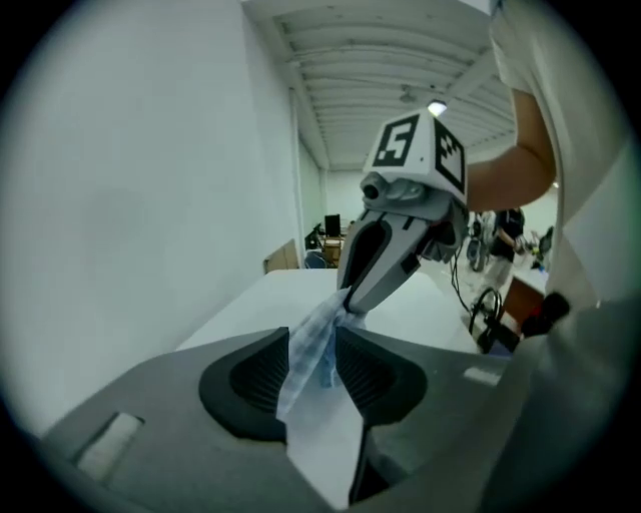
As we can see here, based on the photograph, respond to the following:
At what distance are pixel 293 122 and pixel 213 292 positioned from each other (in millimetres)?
1793

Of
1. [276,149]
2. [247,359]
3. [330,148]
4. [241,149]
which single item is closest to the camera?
[247,359]

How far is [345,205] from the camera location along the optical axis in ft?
15.548

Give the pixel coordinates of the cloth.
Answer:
[311, 352]

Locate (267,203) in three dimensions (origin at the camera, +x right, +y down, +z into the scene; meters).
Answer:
(-0.325, -0.341, 0.956)

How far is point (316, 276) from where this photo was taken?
0.525 m

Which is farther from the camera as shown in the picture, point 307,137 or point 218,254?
point 307,137

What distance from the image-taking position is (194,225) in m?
0.415

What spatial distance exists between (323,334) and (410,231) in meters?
0.112

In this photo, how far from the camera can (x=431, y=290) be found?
14.13 inches

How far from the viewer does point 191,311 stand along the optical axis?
377 millimetres

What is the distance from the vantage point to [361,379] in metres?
0.070

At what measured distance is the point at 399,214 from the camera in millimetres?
128

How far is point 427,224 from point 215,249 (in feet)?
2.053

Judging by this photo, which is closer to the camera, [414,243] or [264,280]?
[414,243]

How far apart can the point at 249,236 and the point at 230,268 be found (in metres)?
0.213

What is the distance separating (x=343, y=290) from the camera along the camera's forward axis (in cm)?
14.1

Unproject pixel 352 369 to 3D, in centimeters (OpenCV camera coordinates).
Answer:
(2.1, 7.0, 7.8)
